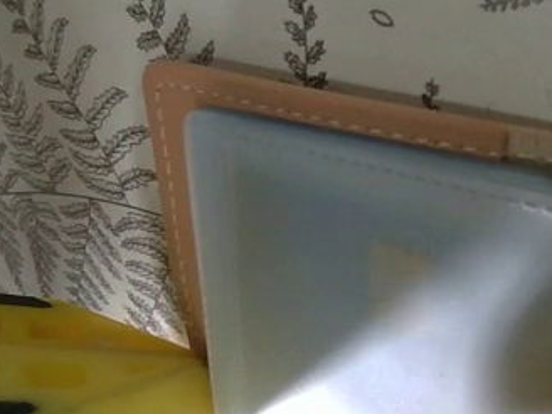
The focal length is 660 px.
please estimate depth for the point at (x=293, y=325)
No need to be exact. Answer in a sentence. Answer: The camera is 10 centimeters from the point at (x=293, y=325).
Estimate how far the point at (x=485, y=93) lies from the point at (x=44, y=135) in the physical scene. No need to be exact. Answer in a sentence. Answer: It comes to 10 centimeters.
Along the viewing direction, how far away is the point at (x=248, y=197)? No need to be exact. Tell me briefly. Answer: Approximately 10 centimeters.
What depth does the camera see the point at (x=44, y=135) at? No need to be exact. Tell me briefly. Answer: Depth: 14 centimeters.
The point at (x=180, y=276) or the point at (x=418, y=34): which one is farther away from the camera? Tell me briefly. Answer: The point at (x=180, y=276).
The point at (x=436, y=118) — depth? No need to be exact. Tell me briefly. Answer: 8 centimeters, roughly.
